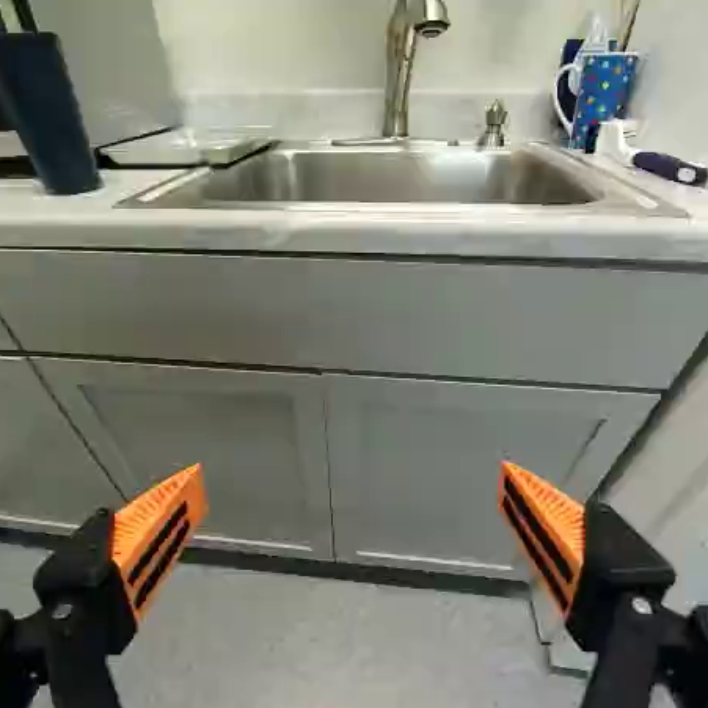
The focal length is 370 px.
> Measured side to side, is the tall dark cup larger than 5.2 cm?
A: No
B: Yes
B: Yes
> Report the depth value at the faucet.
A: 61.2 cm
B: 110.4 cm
A: 61.2 cm
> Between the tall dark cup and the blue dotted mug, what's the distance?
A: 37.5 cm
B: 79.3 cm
B: 79.3 cm
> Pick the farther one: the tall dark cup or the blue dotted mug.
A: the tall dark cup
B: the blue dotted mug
B: the blue dotted mug
